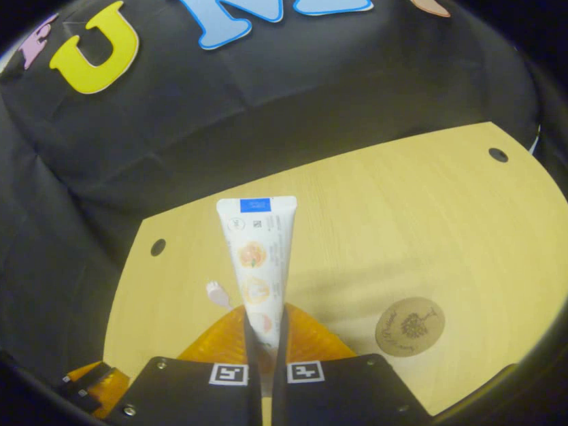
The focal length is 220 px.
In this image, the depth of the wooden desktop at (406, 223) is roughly 13in.
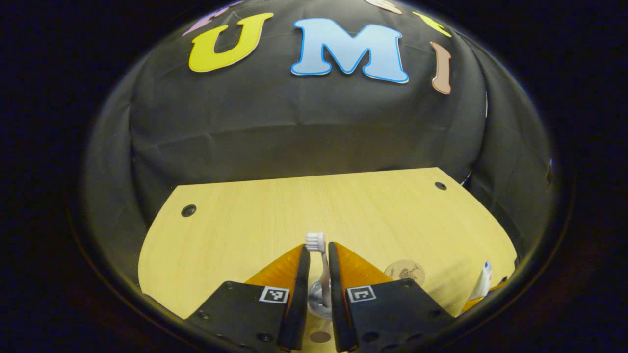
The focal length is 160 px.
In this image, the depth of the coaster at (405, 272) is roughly 9in.
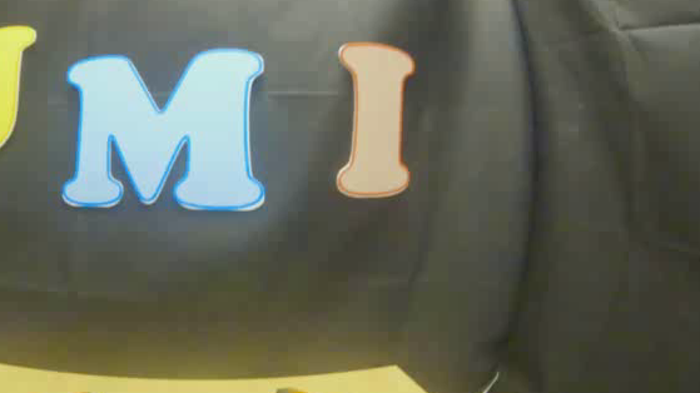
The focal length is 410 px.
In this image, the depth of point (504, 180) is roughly 34in.
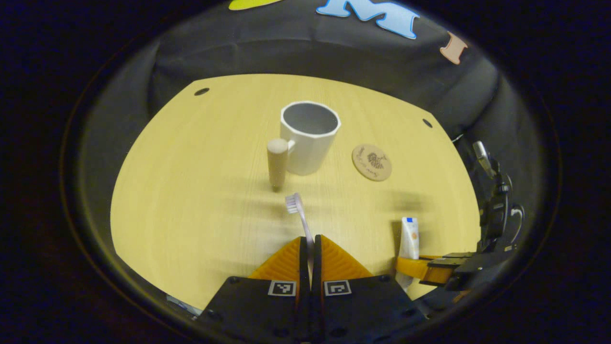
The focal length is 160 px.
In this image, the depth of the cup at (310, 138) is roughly 8in.
